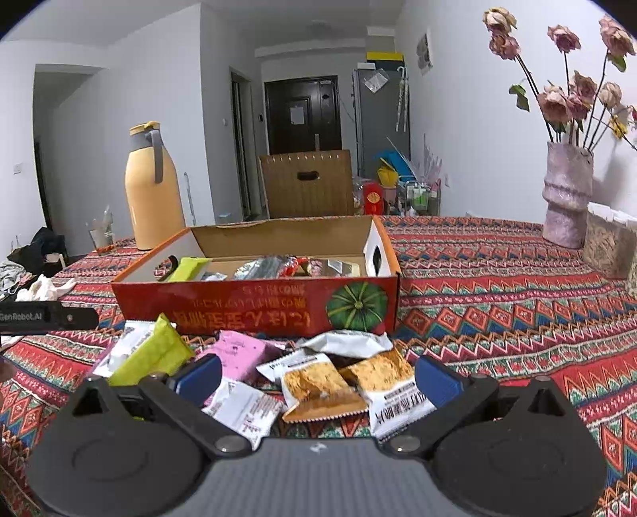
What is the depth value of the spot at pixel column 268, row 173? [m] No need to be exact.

1.16 m

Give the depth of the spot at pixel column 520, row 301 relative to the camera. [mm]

329 mm

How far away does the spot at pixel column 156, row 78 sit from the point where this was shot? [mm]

2100 mm

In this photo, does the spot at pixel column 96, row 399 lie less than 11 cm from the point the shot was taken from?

yes

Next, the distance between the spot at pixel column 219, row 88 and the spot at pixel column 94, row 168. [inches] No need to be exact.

69 in

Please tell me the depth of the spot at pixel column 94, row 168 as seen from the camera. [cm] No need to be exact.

254 cm

